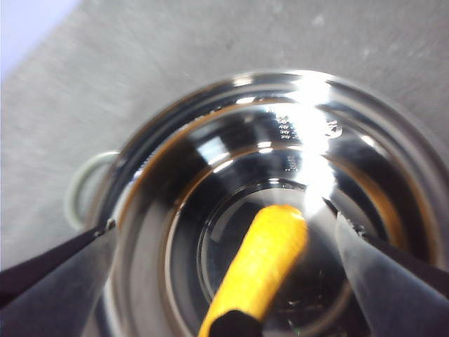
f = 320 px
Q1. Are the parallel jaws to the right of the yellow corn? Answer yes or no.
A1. no

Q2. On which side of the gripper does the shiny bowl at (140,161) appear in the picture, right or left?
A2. left

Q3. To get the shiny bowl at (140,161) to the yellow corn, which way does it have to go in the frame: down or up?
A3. down

